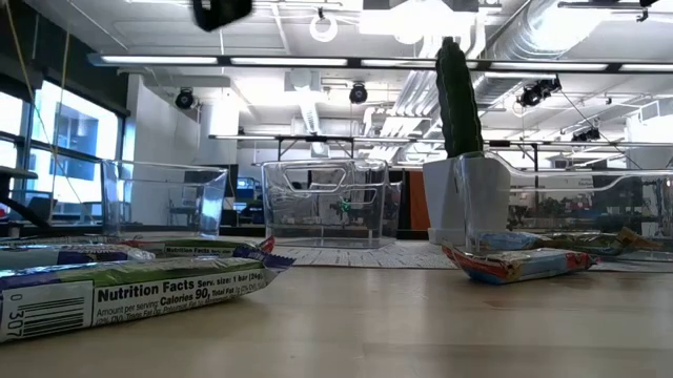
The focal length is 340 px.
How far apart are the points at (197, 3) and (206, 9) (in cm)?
0.8
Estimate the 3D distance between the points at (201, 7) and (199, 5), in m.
0.002
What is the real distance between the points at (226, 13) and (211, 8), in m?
0.015
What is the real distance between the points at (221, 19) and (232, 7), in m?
0.017
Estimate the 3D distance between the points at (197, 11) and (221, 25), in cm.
2.2
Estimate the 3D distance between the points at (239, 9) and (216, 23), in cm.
2.5
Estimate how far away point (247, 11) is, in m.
0.305
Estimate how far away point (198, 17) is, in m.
0.281
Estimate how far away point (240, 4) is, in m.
0.307
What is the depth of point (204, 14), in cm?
27.5
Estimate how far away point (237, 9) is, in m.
0.297
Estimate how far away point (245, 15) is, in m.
0.306
